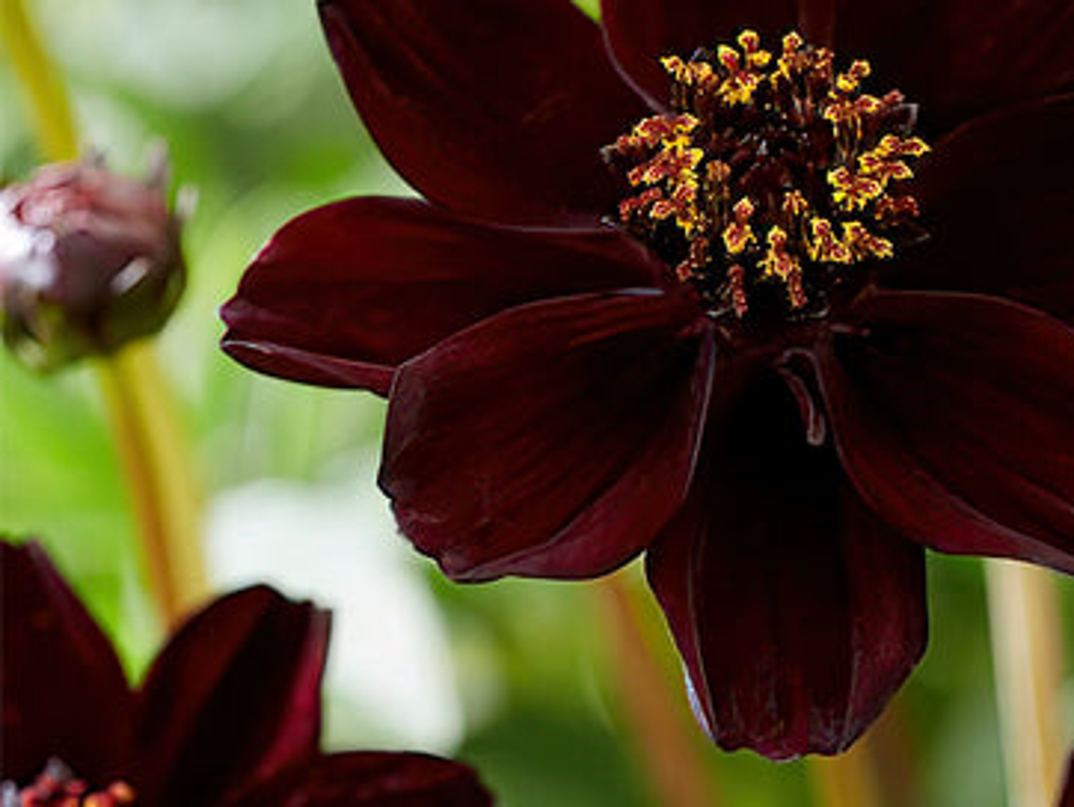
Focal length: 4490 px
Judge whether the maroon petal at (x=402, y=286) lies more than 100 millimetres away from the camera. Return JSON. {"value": true}
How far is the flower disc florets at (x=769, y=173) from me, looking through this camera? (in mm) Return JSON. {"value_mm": 188}
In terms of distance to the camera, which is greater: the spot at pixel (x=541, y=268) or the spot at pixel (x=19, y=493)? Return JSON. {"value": "spot at pixel (x=19, y=493)"}
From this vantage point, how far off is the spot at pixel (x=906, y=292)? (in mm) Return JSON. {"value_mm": 188}
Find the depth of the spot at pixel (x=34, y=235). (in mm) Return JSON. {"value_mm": 197}
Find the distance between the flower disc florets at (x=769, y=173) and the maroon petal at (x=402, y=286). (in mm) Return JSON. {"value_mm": 16}
